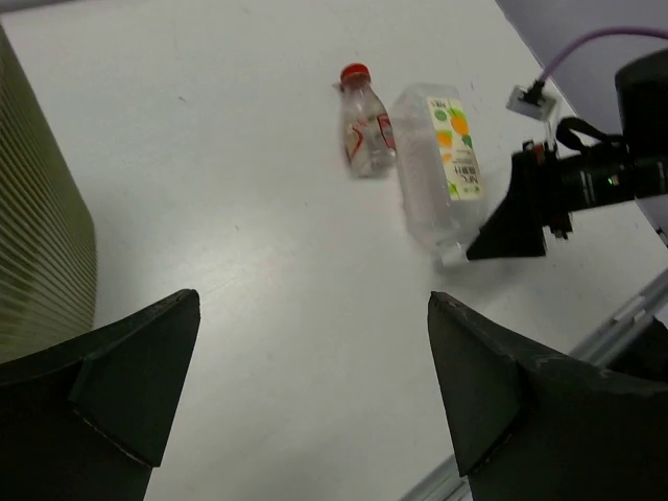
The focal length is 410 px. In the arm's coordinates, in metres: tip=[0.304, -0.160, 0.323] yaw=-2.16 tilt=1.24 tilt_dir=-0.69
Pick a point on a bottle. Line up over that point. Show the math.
Bottle: pixel (367, 127)
Going straight down, the gripper lands at: (233, 364)
Error right in the image ≈ 0.134 m
Error up in the image ≈ 0.285 m
Image right, in the arm's axes = (cos(yaw), sin(yaw)) = (cos(-2.16), sin(-2.16)) = (-0.556, -0.831)
Image up, in the arm's axes = (-sin(yaw), cos(yaw)) = (0.831, -0.556)
Move = error right × image right + error up × image up = 0.134 × (-0.556, -0.831) + 0.285 × (0.831, -0.556) = (0.162, -0.270) m
New position = tip + move = (0.304, -0.160) + (0.162, -0.270) = (0.466, -0.430) m
Distance to move = √(0.162² + (-0.270)²) = 0.315 m
Lined up before moving (within 0.02 m)? 0.315 ≥ 0.02, so no
